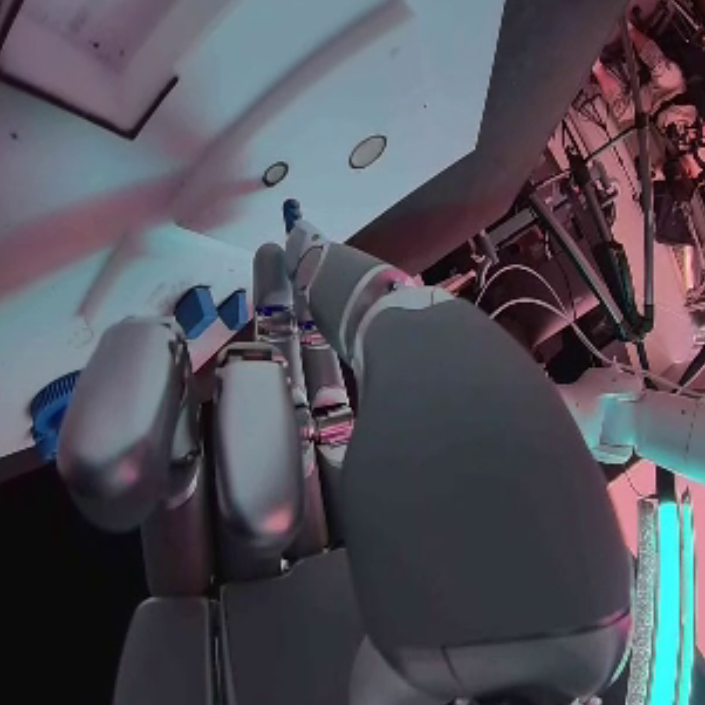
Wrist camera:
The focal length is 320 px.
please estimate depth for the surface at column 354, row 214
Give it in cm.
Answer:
22.1 cm.
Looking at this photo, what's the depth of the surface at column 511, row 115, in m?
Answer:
0.211 m.
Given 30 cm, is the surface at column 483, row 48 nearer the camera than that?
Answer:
Yes.
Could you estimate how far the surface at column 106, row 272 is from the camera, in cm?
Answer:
11.6 cm.
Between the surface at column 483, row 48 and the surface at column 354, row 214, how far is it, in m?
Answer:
0.125 m.
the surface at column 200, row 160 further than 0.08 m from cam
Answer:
Yes.
